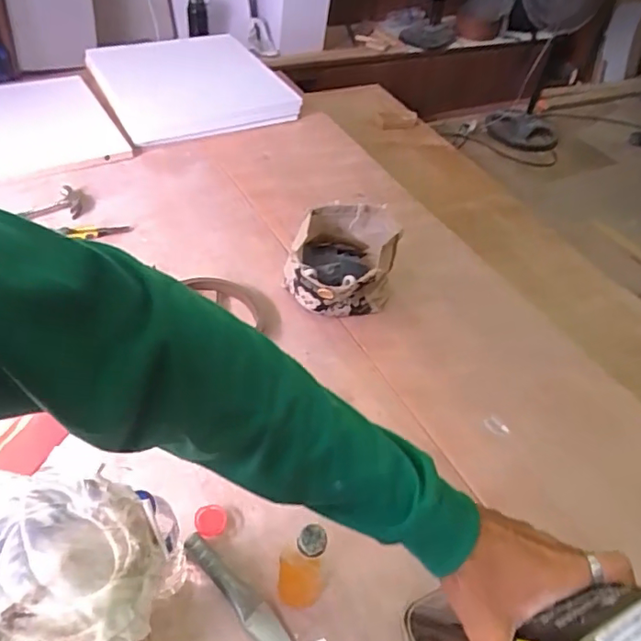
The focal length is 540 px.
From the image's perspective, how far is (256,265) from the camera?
1182 mm

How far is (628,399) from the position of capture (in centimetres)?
100.2

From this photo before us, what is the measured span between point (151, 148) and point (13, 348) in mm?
1300

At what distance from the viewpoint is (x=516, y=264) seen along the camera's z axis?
170.1cm

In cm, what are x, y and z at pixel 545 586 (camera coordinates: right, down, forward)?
(14.1, 16.6, 33.6)

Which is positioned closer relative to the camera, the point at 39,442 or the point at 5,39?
the point at 39,442

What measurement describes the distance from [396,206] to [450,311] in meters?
0.324

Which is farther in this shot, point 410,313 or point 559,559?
point 410,313

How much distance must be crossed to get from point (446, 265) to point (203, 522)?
738 mm

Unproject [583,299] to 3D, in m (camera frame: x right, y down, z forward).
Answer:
(0.788, -0.062, 1.606)

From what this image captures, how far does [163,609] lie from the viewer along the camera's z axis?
25.58 inches

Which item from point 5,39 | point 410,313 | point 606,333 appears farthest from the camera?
point 5,39

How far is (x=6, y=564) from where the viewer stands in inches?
16.91

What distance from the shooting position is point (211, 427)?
11.86 inches

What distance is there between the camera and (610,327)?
154.8cm

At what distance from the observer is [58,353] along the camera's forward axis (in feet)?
0.779

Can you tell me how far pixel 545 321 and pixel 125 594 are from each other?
35.71 inches

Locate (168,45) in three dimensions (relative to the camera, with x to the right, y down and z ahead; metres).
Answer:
(-0.572, -1.036, 2.020)

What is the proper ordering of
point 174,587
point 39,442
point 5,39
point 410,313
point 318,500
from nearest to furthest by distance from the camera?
point 318,500 < point 174,587 < point 39,442 < point 410,313 < point 5,39

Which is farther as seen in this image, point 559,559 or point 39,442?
point 39,442

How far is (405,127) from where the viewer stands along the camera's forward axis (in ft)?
8.238

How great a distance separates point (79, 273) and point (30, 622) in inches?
12.10

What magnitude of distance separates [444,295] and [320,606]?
66.6 centimetres
